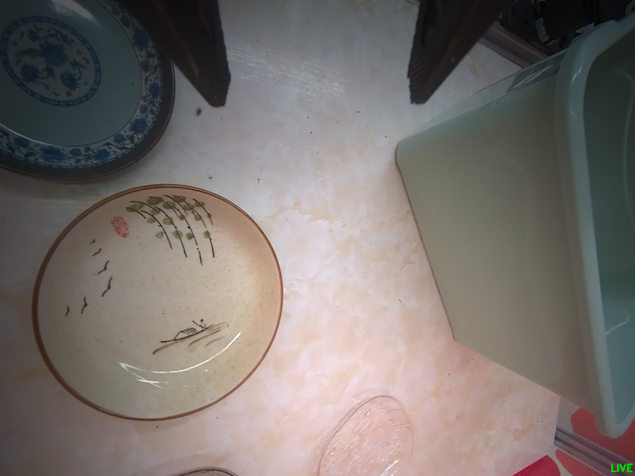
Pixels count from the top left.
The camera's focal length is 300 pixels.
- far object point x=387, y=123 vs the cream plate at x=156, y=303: Point x=387, y=123.
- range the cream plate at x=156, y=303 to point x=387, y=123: 31.0 cm.
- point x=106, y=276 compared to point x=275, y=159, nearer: Point x=106, y=276.
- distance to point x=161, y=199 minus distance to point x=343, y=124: -9.7 cm.
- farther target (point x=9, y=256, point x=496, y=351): Point x=496, y=351.
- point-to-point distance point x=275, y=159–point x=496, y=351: 35.7 cm.
